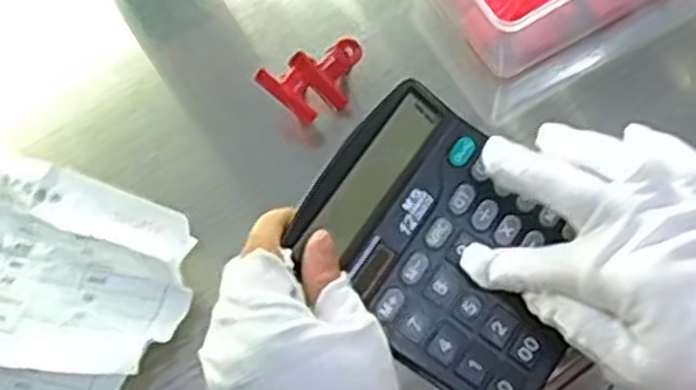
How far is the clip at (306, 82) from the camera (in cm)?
45.9
